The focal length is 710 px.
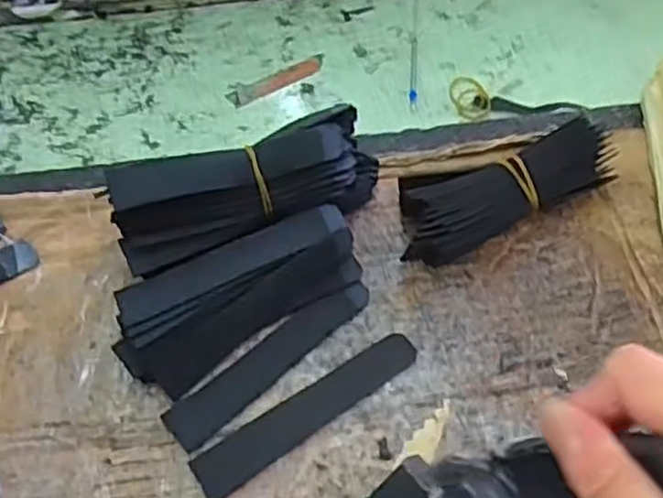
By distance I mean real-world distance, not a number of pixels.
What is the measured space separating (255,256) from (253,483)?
107 millimetres

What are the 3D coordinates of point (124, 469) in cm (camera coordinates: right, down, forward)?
(-9.3, 9.9, 31.7)

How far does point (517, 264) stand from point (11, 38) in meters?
0.390

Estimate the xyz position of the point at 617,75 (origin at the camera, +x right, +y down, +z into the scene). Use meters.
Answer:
(0.199, -0.121, 0.491)

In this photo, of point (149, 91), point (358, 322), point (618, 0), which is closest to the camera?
point (358, 322)

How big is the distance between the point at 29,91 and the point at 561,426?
1.345ft

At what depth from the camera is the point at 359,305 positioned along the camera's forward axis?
0.362 meters

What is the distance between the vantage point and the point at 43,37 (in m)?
0.509

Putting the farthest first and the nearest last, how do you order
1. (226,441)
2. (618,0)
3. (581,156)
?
(618,0) → (581,156) → (226,441)

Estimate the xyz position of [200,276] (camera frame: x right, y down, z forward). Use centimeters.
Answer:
(-6.5, 1.4, 34.8)

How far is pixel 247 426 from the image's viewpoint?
32.8cm

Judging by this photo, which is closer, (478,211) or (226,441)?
(226,441)

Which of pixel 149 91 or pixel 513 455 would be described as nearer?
pixel 513 455

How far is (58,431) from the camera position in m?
0.323

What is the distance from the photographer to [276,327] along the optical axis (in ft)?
1.162

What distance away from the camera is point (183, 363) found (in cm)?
33.2

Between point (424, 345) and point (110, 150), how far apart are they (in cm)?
24.4

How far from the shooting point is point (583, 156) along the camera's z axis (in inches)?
15.65

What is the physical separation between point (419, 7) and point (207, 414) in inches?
13.87

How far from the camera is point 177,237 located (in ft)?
1.150

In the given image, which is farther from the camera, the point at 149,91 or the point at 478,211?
the point at 149,91

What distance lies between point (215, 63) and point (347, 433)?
0.291 meters

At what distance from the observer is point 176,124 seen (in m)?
0.470
